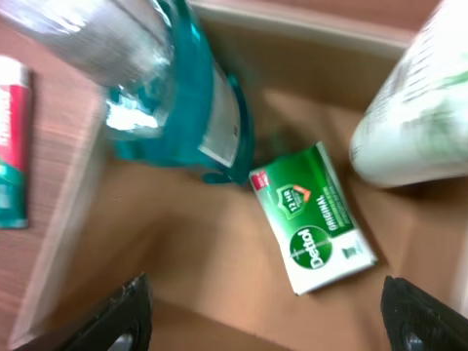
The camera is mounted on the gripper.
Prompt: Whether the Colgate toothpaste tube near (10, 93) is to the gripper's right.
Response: nope

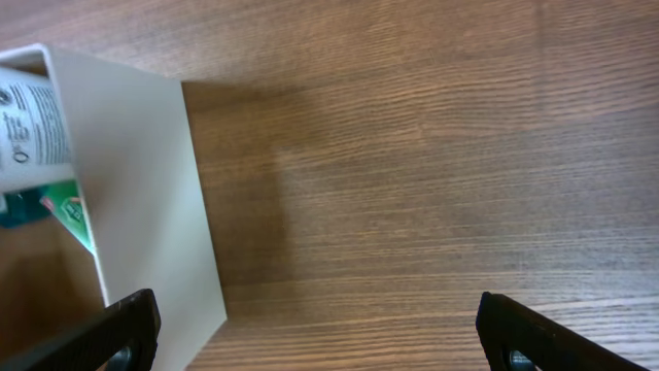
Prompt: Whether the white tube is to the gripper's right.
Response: nope

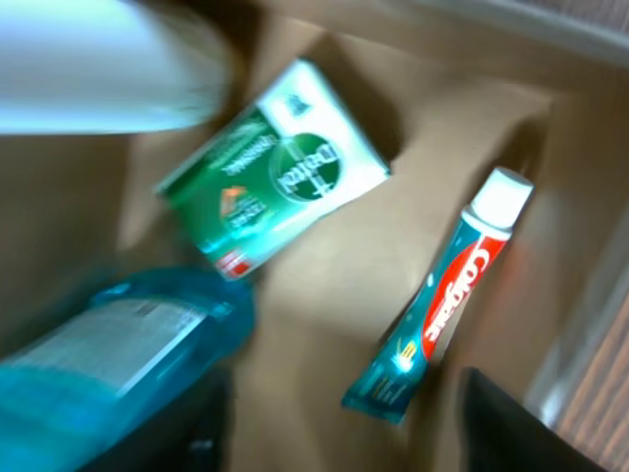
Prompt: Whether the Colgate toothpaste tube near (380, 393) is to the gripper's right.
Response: yep

